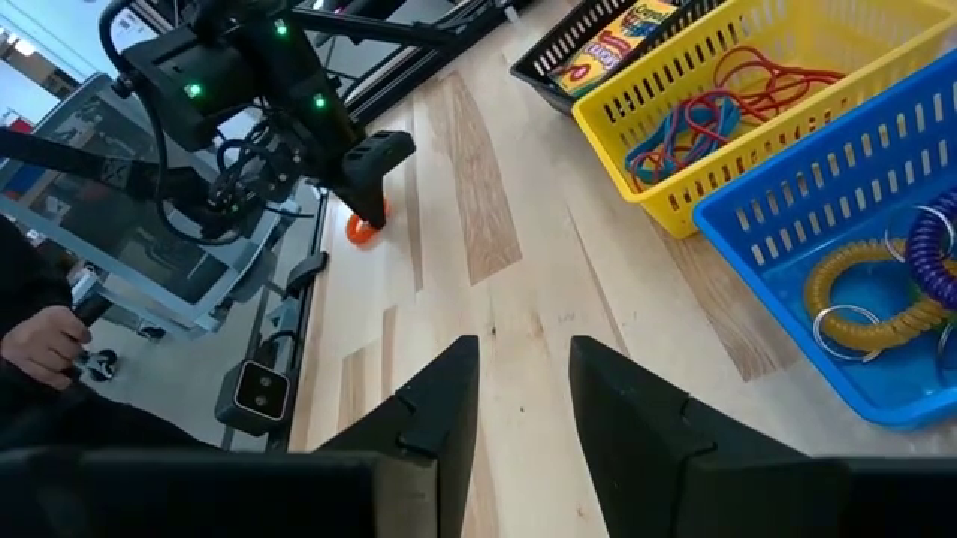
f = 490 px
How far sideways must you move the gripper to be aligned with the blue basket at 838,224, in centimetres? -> 15.8 right
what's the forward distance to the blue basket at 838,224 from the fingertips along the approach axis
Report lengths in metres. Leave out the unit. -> 0.126
